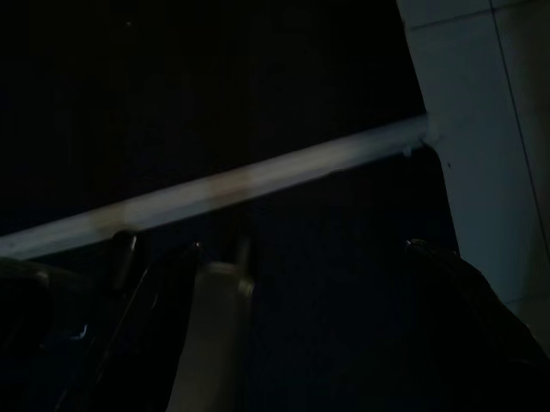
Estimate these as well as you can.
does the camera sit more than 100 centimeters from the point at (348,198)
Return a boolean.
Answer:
False
